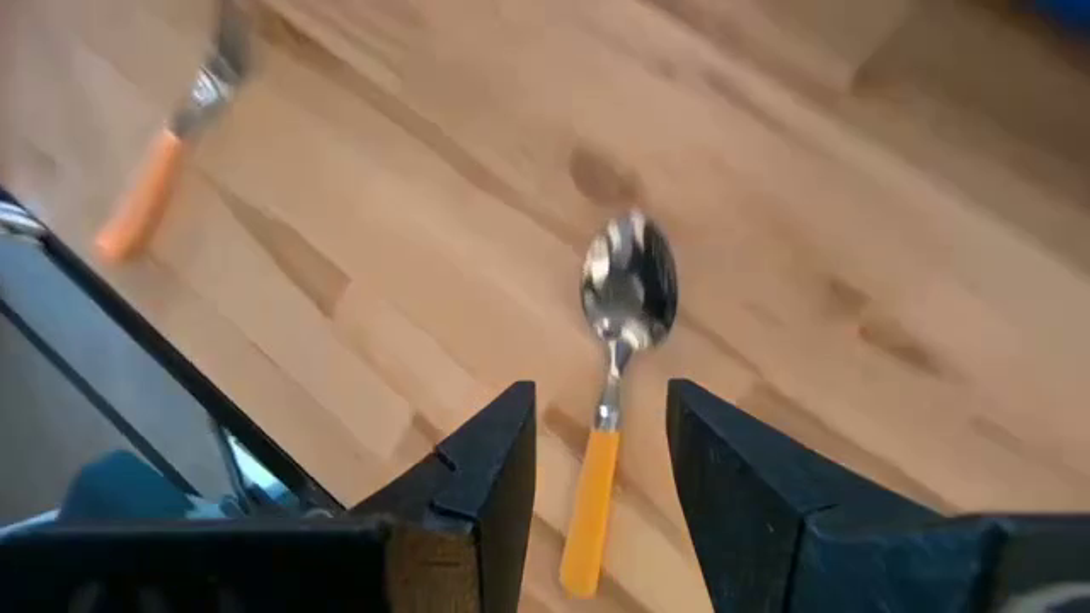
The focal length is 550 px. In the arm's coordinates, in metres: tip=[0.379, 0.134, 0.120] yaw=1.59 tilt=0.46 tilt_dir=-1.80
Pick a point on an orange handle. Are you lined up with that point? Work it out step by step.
Orange handle: pixel (123, 237)
Spot straight below the gripper: (721, 280)
Gap right in the picture ~ -0.372 m
Gap up in the picture ~ 0.000 m
Picture right, in the arm's axes = (cos(yaw), sin(yaw)) = (cos(1.59), sin(1.59)) = (-0.019, 1.000)
Picture up, in the arm's axes = (-sin(yaw), cos(yaw)) = (-1.000, -0.019)
Move = gap right * picture right + gap up * picture up = -0.372 * (-0.019, 1.000) + 0.000 * (-1.000, -0.019) = (0.007, -0.372) m
Goal = tip + move = (0.379, 0.134) + (0.007, -0.372) = (0.386, -0.238) m
Length of the move = sqrt(0.007**2 + (-0.372)**2) = 0.372 m
Lined up (within 0.02 m)? 0.372 >= 0.02, so no
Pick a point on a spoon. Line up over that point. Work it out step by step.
Spoon: pixel (631, 280)
Spot straight below the gripper: (721, 280)
Gap right in the picture ~ -0.034 m
Gap up in the picture ~ 0.000 m
Picture right, in the arm's axes = (cos(yaw), sin(yaw)) = (cos(1.59), sin(1.59)) = (-0.019, 1.000)
Picture up, in the arm's axes = (-sin(yaw), cos(yaw)) = (-1.000, -0.019)
Move = gap right * picture right + gap up * picture up = -0.034 * (-0.019, 1.000) + 0.000 * (-1.000, -0.019) = (0.001, -0.034) m
Goal = tip + move = (0.379, 0.134) + (0.001, -0.034) = (0.380, 0.100) m
Length of the move = sqrt(0.001**2 + (-0.034)**2) = 0.034 m
Lined up before the move (within 0.02 m)? 0.034 >= 0.02, so no
